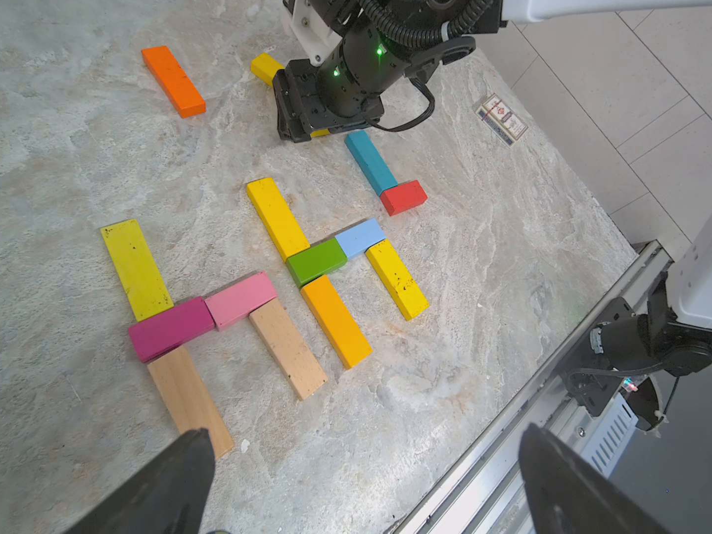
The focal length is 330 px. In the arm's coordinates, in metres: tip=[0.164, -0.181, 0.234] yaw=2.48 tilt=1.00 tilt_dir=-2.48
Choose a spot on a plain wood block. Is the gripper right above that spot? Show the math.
Plain wood block: at (274, 326)
Going straight down, the gripper lands at: (272, 439)
Gap right in the image ≈ -0.011 m
Gap up in the image ≈ 0.086 m
Image right, in the arm's axes = (cos(yaw), sin(yaw)) = (cos(2.48), sin(2.48)) = (-0.789, 0.614)
Image up, in the arm's axes = (-sin(yaw), cos(yaw)) = (-0.614, -0.789)
Move = gap right · image right + gap up · image up = -0.011 · (-0.789, 0.614) + 0.086 · (-0.614, -0.789) = (-0.044, -0.075) m
New position = tip + move = (0.164, -0.181) + (-0.044, -0.075) = (0.120, -0.256) m
Distance to move = √((-0.044)² + (-0.075)²) = 0.087 m
Lined up (within 0.02 m)? 0.087 ≥ 0.02, so no
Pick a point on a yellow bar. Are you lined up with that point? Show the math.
Yellow bar: at (149, 297)
Going straight down, the gripper lands at: (272, 439)
Gap right in the image ≈ -0.117 m
Gap up in the image ≈ 0.100 m
Image right, in the arm's axes = (cos(yaw), sin(yaw)) = (cos(2.48), sin(2.48)) = (-0.789, 0.614)
Image up, in the arm's axes = (-sin(yaw), cos(yaw)) = (-0.614, -0.789)
Move = gap right · image right + gap up · image up = -0.117 · (-0.789, 0.614) + 0.100 · (-0.614, -0.789) = (0.031, -0.151) m
New position = tip + move = (0.164, -0.181) + (0.031, -0.151) = (0.195, -0.332) m
Distance to move = √(0.031² + (-0.151)²) = 0.154 m
Lined up (within 0.02 m)? 0.154 ≥ 0.02, so no
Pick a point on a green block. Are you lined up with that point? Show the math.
Green block: at (324, 258)
Going straight down, the gripper lands at: (272, 439)
Gap right in the image ≈ 0.031 m
Gap up in the image ≈ 0.159 m
Image right, in the arm's axes = (cos(yaw), sin(yaw)) = (cos(2.48), sin(2.48)) = (-0.789, 0.614)
Image up, in the arm's axes = (-sin(yaw), cos(yaw)) = (-0.614, -0.789)
Move = gap right · image right + gap up · image up = 0.031 · (-0.789, 0.614) + 0.159 · (-0.614, -0.789) = (-0.122, -0.106) m
New position = tip + move = (0.164, -0.181) + (-0.122, -0.106) = (0.042, -0.287) m
Distance to move = √((-0.122)² + (-0.106)²) = 0.162 m
Lined up (within 0.02 m)? 0.162 ≥ 0.02, so no
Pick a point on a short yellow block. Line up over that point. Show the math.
Short yellow block: at (400, 283)
Going straight down, the gripper lands at: (272, 439)
Gap right in the image ≈ 0.120 m
Gap up in the image ≈ 0.145 m
Image right, in the arm's axes = (cos(yaw), sin(yaw)) = (cos(2.48), sin(2.48)) = (-0.789, 0.614)
Image up, in the arm's axes = (-sin(yaw), cos(yaw)) = (-0.614, -0.789)
Move = gap right · image right + gap up · image up = 0.120 · (-0.789, 0.614) + 0.145 · (-0.614, -0.789) = (-0.184, -0.041) m
New position = tip + move = (0.164, -0.181) + (-0.184, -0.041) = (-0.020, -0.222) m
Distance to move = √((-0.184)² + (-0.041)²) = 0.189 m
Already lined up (within 0.02 m)? 0.189 ≥ 0.02, so no
